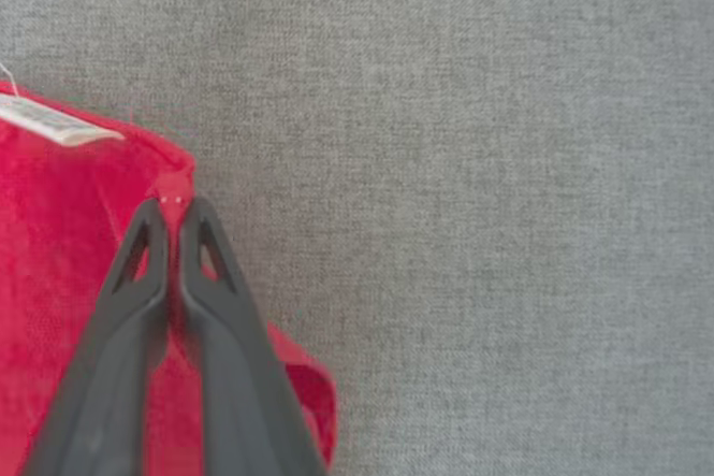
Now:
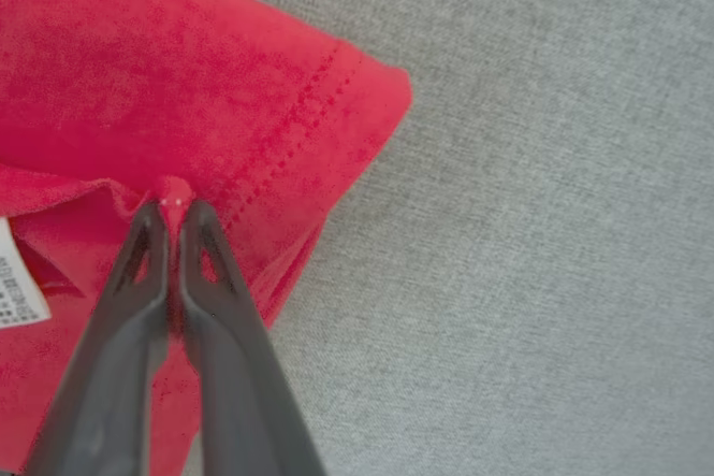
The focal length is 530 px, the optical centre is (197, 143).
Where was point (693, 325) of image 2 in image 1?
out of view
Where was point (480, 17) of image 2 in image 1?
[391, 412]
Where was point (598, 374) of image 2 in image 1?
out of view
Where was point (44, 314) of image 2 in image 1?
out of view
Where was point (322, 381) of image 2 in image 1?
out of view
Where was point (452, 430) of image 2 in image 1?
out of view
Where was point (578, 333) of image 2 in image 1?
out of view
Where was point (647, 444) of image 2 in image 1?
out of view
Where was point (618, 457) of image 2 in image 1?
out of view
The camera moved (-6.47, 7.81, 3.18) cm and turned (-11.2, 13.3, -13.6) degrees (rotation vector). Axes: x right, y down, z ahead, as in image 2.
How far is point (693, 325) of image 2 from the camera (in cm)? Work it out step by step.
Same point in image 1: out of view, so can't triangulate
Depth ≈ 16.3 cm
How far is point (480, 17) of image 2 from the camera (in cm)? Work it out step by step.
Same point in image 1: (391, 412)
Lens distortion: small
With the camera's turn undone = (391, 412) rotated by (11.2, -13.3, 13.6) degrees = (203, 304)
Disparity in y = 304 - 17 = 287 px
Pixels from centre = 304 - 143 = 161 px
Depth = (focal length · move down - pixels from centre · move ahead) / disparity = (530 · 7.81 - 161 · 3.18) / 287 = (4139.3 - 511.98) / 287 = 3627.32 / 287 = 12.6 cm
